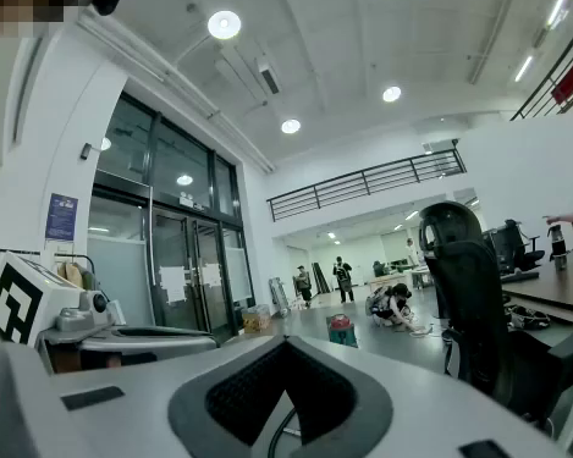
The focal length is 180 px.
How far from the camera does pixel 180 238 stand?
119.29 inches

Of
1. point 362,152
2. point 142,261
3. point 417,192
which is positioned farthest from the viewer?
point 362,152

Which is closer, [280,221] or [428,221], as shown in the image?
[428,221]

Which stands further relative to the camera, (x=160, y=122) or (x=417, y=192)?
(x=417, y=192)

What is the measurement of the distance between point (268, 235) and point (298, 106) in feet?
13.455

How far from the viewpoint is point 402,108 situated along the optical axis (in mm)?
5171

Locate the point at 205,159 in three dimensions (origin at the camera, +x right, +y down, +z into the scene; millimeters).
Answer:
(-2059, -1822, 4474)

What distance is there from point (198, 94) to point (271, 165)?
345.4 cm

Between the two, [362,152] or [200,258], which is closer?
[200,258]

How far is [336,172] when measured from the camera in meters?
5.757

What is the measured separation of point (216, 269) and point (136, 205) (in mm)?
1964

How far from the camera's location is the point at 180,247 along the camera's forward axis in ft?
9.758

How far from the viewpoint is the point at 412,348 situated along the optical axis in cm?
160.0

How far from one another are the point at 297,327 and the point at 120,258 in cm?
338.6

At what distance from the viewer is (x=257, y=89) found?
13.572 ft

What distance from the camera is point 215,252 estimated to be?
381.2 centimetres

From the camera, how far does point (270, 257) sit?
18.222ft

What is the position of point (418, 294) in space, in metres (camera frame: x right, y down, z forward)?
(3.322, 1.587, 3.878)

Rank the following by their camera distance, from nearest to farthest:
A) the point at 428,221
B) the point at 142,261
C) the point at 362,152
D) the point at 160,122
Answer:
the point at 428,221
the point at 142,261
the point at 160,122
the point at 362,152

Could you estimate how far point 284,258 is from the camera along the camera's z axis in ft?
21.473

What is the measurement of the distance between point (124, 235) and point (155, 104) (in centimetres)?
260.5

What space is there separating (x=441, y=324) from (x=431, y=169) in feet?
16.198

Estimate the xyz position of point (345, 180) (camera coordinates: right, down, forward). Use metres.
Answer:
(1.823, -1.548, 5.625)
